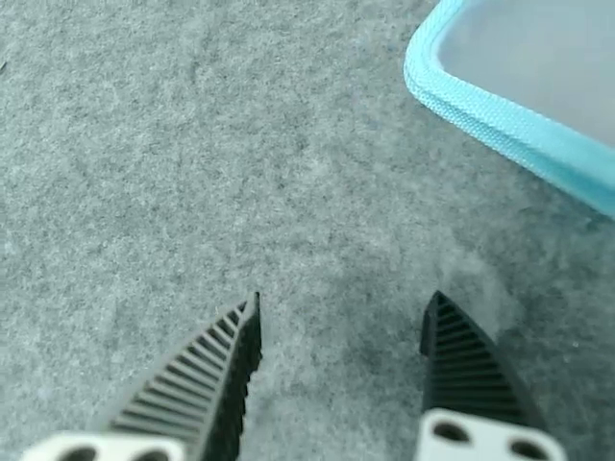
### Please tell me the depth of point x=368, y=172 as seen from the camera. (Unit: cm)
I'd say 18 cm.

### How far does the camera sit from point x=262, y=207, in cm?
Roughly 19 cm.

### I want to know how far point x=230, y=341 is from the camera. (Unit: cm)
It's roughly 10 cm from the lens.

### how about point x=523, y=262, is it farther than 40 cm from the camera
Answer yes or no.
no

